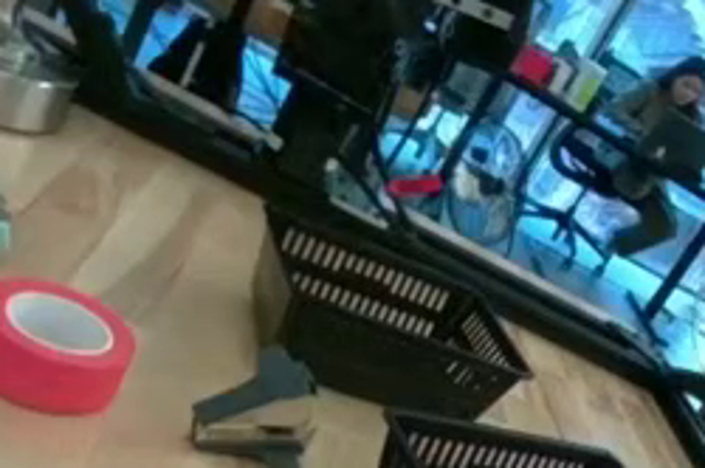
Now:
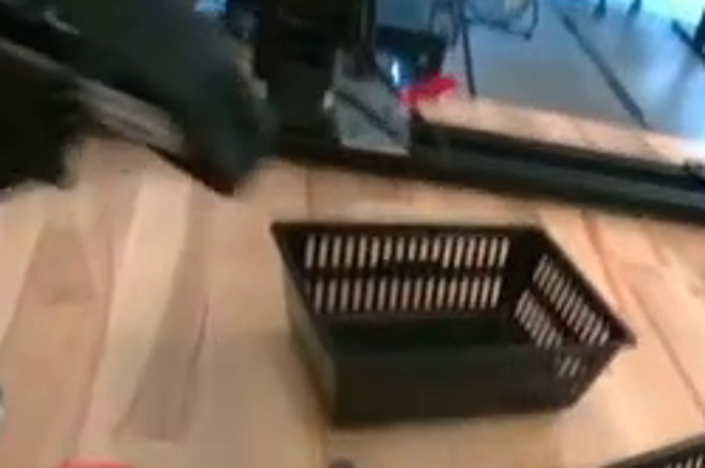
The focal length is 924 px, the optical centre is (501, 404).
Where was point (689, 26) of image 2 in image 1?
[641, 300]
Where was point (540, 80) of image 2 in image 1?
hidden
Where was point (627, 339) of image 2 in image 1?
[527, 373]
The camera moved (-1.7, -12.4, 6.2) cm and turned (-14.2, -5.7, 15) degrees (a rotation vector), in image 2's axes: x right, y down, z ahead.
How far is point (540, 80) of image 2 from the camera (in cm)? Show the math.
Same point in image 1: hidden, so can't triangulate
Estimated depth ≈ 351.3 cm
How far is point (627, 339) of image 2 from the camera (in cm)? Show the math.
Same point in image 1: (527, 373)
Lens distortion: small
With the camera's turn undone = (527, 373) rotated by (14.2, 5.7, -15) degrees = (582, 120)
Parallax in y = 120 - 339 = -219 px
Pixels from centre = 120 - 404 = -284 px
Depth = (focal length * move down - pixels from centre * move ahead) / parallax = (924 * (-12.4) - (-284) * 6.2) / (-219) = (-11457.6 - (-1760.8)) / (-219) = -9696.8 / (-219) = 44.3 cm
